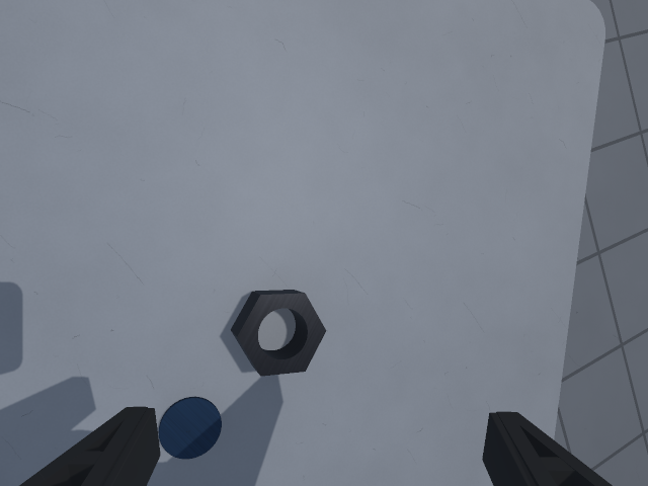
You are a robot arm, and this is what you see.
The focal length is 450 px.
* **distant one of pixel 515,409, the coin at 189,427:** pixel 515,409
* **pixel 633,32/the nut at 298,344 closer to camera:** the nut at 298,344
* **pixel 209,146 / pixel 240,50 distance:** 4.4 cm
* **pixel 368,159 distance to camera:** 21.2 cm
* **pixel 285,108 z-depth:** 19.8 cm
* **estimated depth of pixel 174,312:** 18.1 cm
